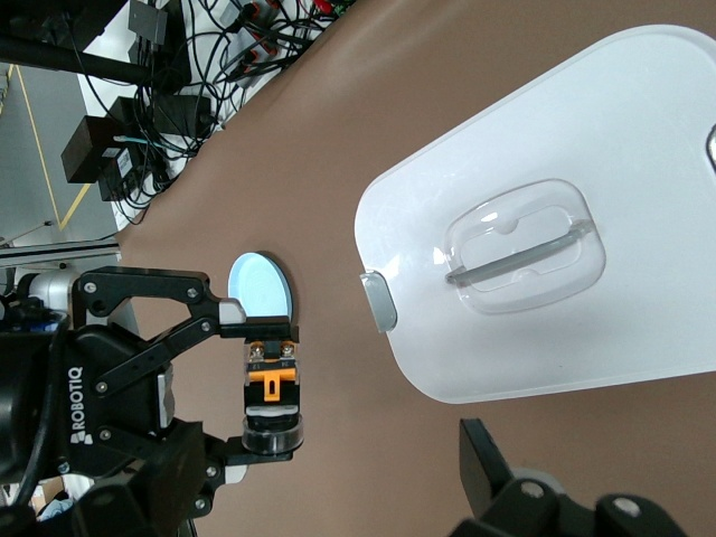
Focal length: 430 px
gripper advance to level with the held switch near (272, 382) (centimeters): 8.1
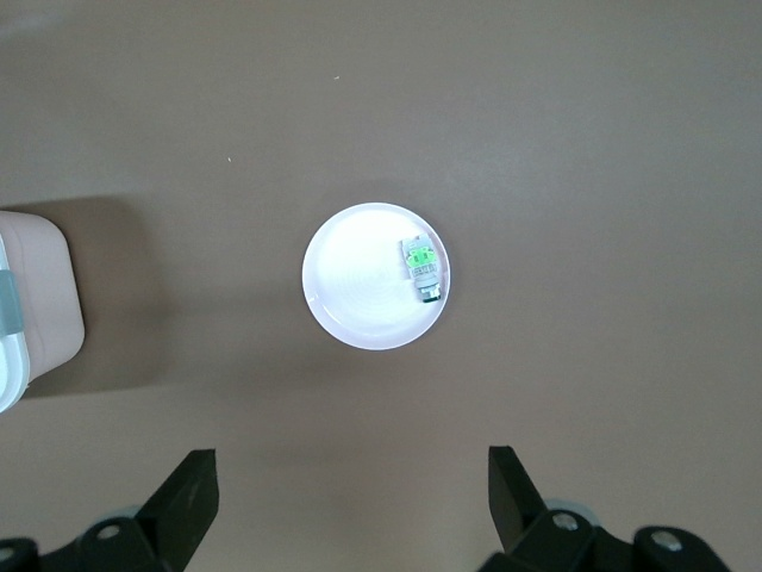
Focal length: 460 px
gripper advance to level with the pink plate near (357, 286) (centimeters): 42.7
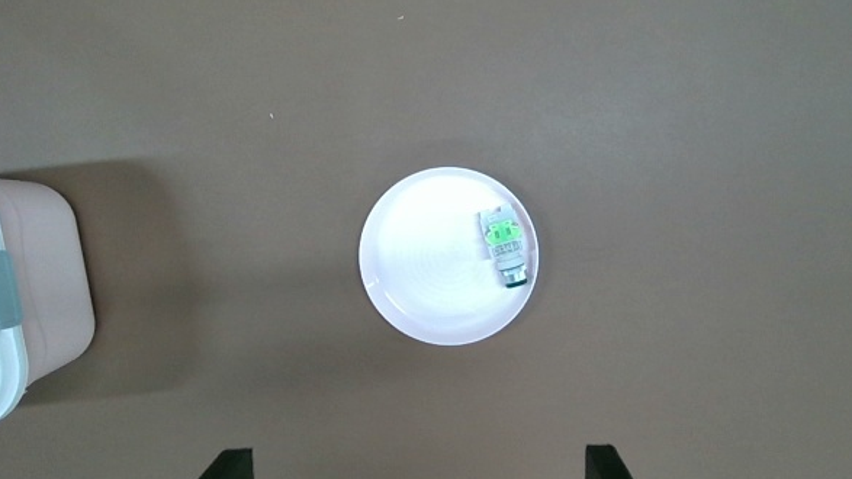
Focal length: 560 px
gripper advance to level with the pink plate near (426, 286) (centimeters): 42.7
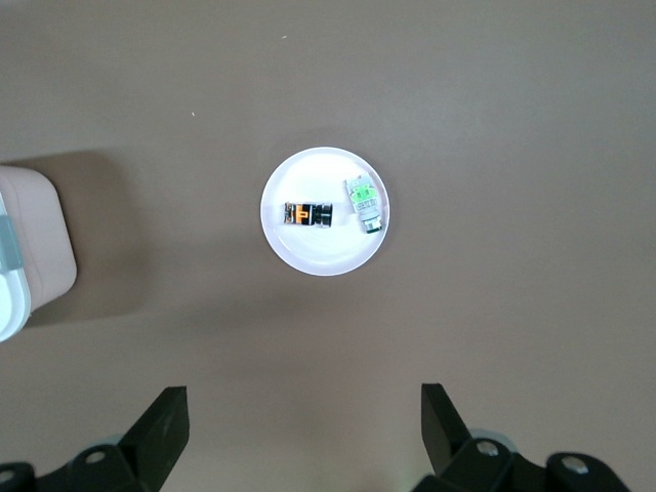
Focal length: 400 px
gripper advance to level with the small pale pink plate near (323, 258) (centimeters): 42.9
